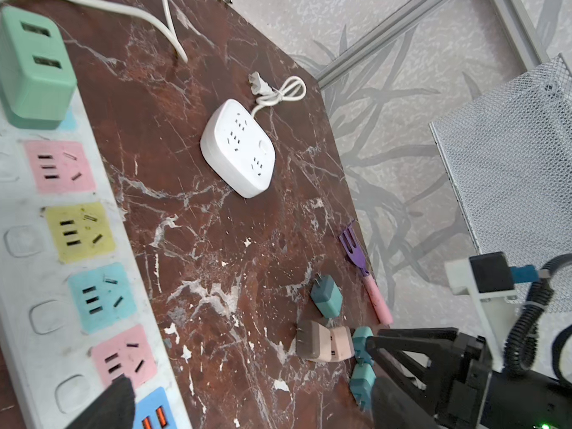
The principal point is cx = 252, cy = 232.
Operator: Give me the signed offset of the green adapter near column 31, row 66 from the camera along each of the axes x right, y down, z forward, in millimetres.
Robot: (-113, -80, 143)
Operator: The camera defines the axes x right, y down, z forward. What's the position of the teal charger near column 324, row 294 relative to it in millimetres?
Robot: (103, 81, 400)
